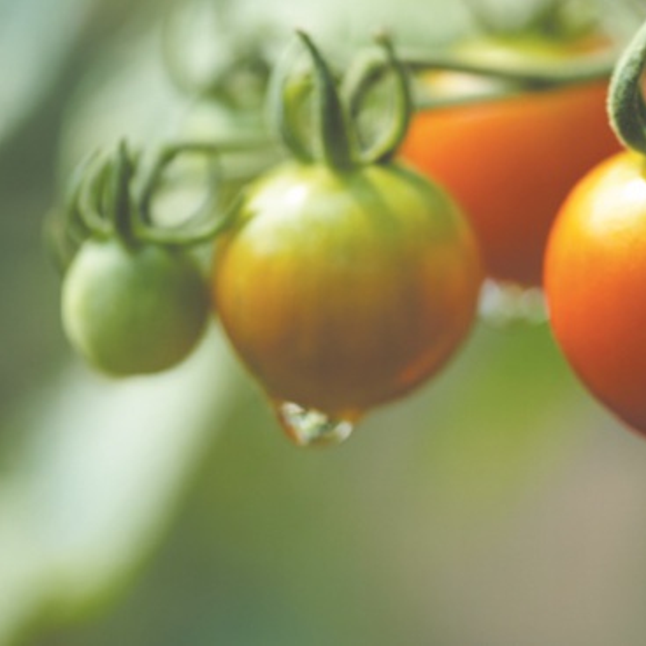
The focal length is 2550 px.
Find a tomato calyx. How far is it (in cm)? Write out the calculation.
Pixel: (132, 202)
Edges: (62, 211), (237, 199)
Size in the image = √((237 - 62)² + (211 - 199)²) = 175 px
Actual size ≈ 1.7 cm
Depth = focal length · actual size / size in the image = 2550 · 1.7 / 175 = 24.8 cm
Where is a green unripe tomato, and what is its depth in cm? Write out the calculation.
Pixel: (134, 306)
Edges: (62, 295), (208, 316)
Size in the image = √((208 - 62)² + (316 - 295)²) = 148 px
Actual size ≈ 1.4 cm
Depth = focal length · actual size / size in the image = 2550 · 1.4 / 148 = 24.1 cm
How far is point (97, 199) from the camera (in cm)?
24.8
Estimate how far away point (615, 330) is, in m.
0.226
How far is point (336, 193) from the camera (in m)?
0.239
